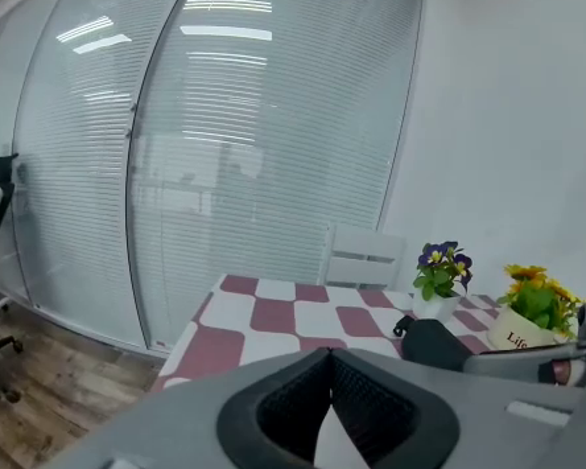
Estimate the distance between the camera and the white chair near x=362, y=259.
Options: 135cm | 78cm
78cm
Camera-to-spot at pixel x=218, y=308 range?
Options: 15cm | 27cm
27cm
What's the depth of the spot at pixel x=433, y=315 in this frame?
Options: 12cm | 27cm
27cm
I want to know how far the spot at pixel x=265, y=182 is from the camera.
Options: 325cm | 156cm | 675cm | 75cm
75cm
